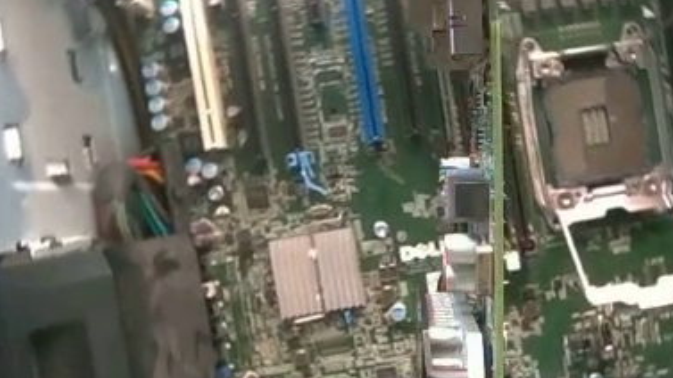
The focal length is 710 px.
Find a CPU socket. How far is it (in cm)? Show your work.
Position in the image: (589, 104)
Opposite edges: (532, 189), (668, 152)
Span in the image = sqrt((668 - 532)^2 + (189 - 152)^2) = 141 px
Actual span ≈ 7.6 cm
Depth = focal length * actual span / span in the image = 710 * 7.6 / 141 = 38.3 cm
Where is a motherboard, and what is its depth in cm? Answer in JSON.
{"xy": [307, 127], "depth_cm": 36.9}
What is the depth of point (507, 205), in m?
0.370
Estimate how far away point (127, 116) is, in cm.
35.6
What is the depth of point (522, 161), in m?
0.372
